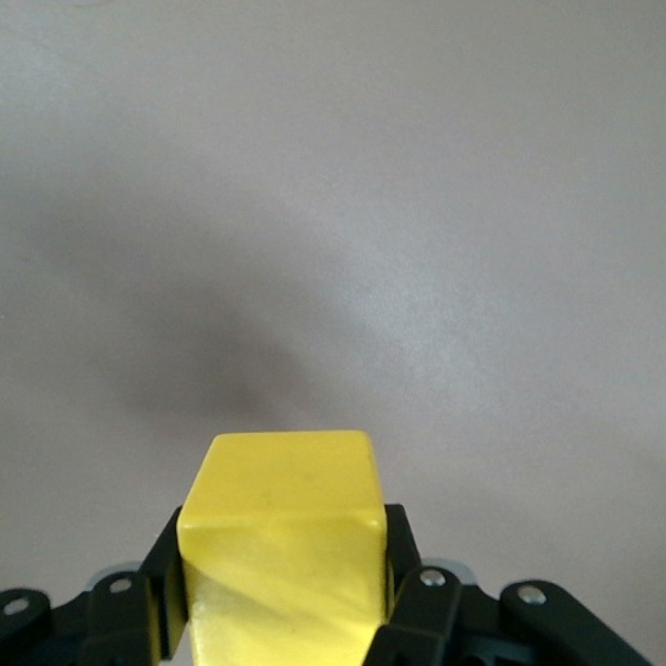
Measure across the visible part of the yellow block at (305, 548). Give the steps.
True size ~ 4.9 cm
Edges: (181, 548), (385, 548)
Apparent size = 385 - 181 = 204 px
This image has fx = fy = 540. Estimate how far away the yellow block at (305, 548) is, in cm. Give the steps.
Depth = focal length * true size / apparent size = 540 * 4.9 / 204 = 13.0 cm
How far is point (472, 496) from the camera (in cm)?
30.4
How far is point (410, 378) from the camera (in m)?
0.294
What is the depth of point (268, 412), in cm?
29.5
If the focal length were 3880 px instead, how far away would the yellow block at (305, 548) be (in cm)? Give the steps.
Depth = focal length * true size / apparent size = 3880 * 4.9 / 204 = 93.2 cm
